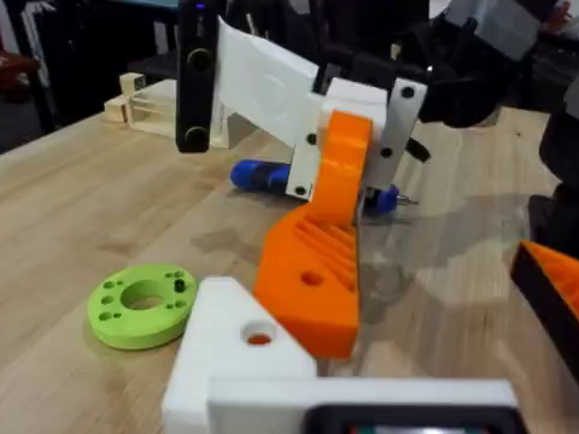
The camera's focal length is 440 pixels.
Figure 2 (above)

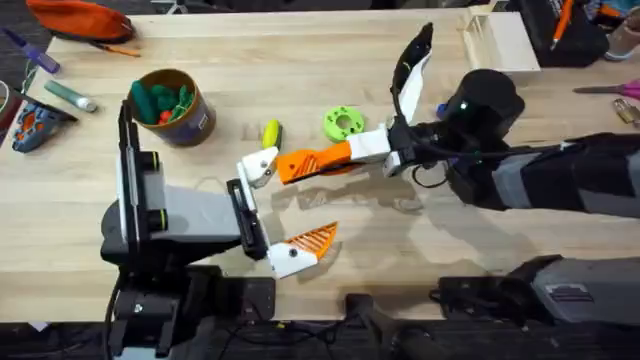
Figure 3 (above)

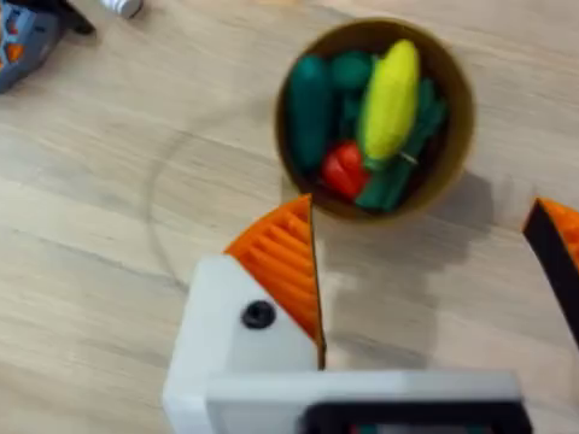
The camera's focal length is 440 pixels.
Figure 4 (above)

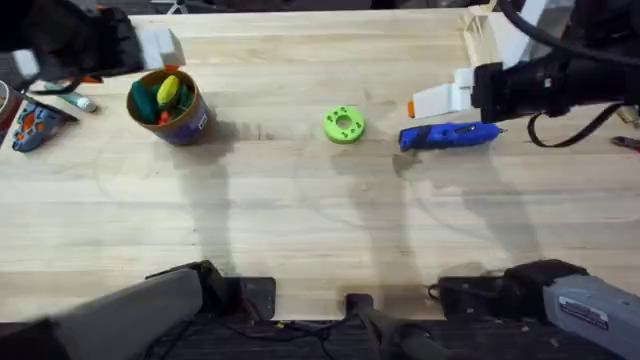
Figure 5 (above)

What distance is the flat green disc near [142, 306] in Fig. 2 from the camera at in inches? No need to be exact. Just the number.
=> 15
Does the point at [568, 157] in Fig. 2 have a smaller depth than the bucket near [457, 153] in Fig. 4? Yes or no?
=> no
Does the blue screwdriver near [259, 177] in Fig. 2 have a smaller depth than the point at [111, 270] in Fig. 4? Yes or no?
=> no
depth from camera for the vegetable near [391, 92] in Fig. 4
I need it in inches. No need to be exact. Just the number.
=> 12
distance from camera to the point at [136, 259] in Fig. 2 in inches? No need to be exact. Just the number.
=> 18
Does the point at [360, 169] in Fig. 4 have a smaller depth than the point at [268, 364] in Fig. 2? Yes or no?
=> no
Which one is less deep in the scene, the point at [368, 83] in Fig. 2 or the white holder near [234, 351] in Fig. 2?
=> white holder near [234, 351] in Fig. 2
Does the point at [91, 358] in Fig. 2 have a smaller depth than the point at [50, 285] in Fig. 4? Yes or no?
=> yes
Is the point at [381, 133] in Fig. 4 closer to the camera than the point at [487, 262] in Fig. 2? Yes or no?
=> yes
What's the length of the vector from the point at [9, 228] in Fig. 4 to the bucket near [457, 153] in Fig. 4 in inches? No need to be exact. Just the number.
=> 17
